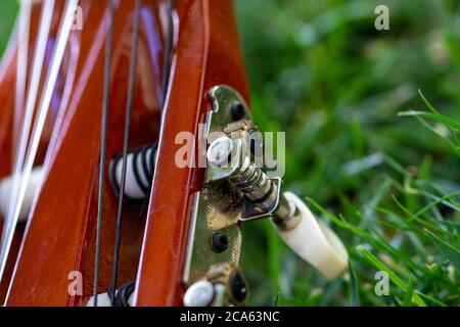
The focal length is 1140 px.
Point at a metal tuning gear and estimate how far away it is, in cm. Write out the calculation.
Location: (244, 204)
Opposite edges: (212, 88), (242, 302)
Span in the image = √((242 − 212)² + (302 − 88)²) = 216 px
True span ≈ 4.3 cm
Distance from the camera = focal length × true span ÷ span in the image = 1140 × 4.3 ÷ 216 = 22.7 cm
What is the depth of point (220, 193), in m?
0.226
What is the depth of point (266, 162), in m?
0.235
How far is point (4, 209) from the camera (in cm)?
25.7
